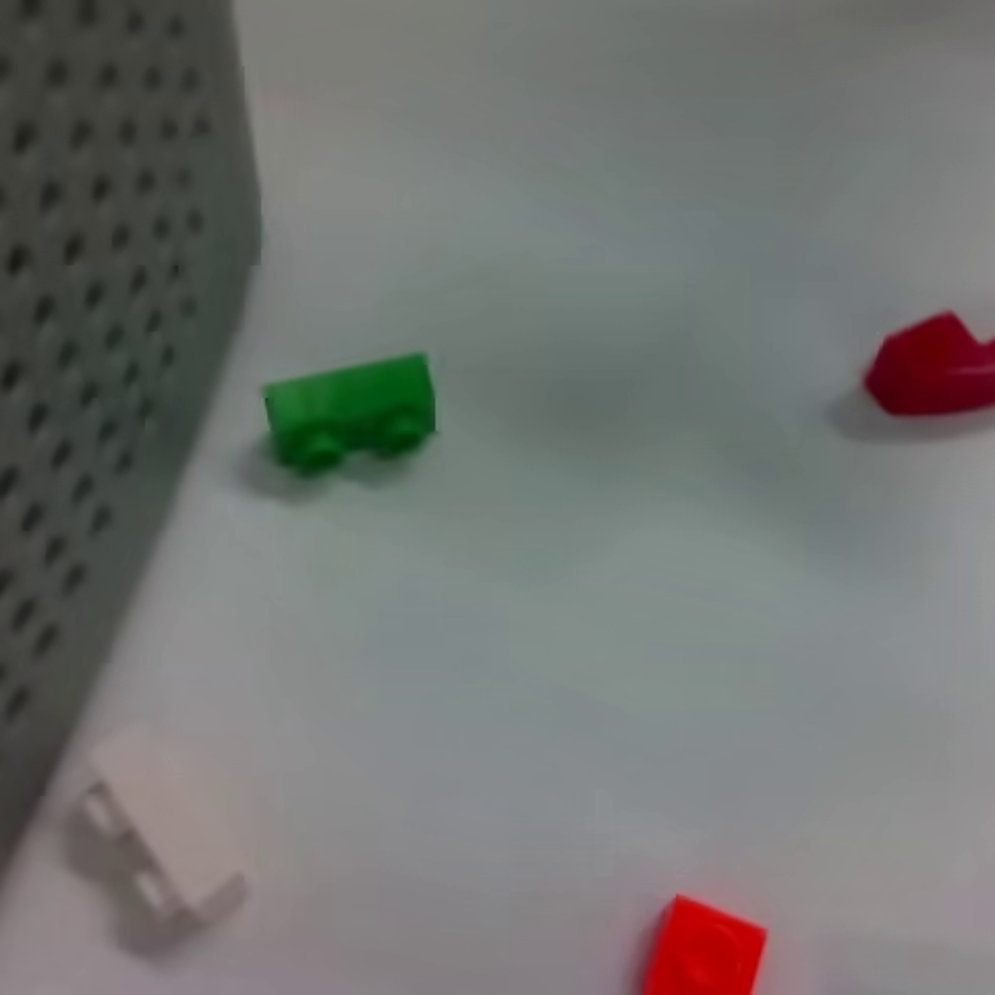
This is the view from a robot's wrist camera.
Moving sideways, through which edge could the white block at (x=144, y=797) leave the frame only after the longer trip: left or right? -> right
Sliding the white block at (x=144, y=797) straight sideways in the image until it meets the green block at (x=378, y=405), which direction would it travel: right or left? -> right
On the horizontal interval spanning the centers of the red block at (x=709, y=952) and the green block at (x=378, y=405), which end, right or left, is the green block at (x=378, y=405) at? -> left
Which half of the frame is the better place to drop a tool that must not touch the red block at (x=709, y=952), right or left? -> left
